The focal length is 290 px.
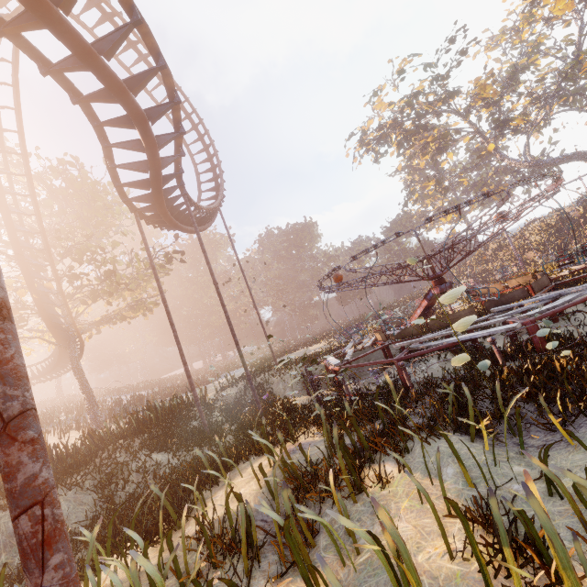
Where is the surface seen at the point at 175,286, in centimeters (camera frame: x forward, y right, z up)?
(6291, -2526, 147)

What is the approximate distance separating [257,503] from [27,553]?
5135 millimetres

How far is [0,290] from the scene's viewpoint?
1403 millimetres

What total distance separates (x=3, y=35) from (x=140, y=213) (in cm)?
773

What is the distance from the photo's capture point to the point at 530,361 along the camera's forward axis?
563 cm

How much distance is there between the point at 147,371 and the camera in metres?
65.4

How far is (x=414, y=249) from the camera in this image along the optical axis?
73938mm

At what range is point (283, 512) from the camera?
4.89m

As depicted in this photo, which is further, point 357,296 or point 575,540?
point 357,296

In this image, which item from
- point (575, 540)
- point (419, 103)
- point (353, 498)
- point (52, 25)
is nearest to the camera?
point (575, 540)

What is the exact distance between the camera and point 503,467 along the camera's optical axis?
3.95 metres

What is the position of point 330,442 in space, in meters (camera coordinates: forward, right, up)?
(6.19, 0.78, -3.14)

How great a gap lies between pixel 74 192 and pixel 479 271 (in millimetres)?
45583

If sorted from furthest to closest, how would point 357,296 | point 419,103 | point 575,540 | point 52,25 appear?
point 357,296
point 419,103
point 52,25
point 575,540

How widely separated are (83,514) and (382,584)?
26.8ft

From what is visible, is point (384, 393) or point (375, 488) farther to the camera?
point (384, 393)

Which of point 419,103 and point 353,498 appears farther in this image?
point 419,103

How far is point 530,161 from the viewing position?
111ft

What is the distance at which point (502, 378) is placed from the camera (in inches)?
229

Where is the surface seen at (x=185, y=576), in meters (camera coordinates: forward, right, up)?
(3.78, -1.39, -3.64)

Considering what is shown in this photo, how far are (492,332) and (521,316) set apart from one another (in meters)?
1.01

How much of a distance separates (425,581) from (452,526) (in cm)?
77

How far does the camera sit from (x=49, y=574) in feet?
3.88
